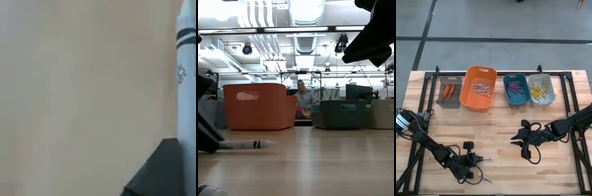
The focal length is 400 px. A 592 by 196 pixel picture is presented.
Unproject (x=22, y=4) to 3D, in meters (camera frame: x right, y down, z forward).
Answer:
(-0.030, -0.039, 0.169)

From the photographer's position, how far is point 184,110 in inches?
4.26

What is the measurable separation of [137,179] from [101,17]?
0.086 metres

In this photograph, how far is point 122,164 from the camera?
0.383ft

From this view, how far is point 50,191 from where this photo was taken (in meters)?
0.119

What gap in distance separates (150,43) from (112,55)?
0.014 m

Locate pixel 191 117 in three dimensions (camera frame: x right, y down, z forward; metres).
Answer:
(0.026, 0.005, 0.106)

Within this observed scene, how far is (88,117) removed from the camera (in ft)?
0.424

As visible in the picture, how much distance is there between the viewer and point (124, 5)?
0.152 meters

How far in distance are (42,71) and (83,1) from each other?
35mm

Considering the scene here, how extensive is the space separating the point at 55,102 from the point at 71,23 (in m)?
0.036

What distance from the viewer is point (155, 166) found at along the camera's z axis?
0.285 feet

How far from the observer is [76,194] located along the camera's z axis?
4.59 inches

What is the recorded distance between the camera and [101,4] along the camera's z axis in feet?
0.511

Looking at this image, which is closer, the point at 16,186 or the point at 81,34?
the point at 16,186

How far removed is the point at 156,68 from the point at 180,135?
3.3 cm

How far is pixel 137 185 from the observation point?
0.255 ft

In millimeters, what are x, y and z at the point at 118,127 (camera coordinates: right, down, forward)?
(7, 9, 124)

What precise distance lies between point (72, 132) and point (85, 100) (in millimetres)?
12
